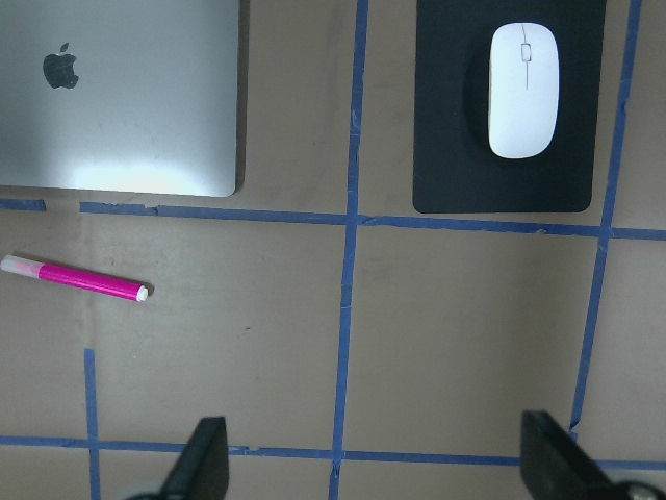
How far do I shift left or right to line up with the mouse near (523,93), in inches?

Right by 5.8 in

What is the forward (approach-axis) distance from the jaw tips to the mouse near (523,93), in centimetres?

Around 26.1 cm

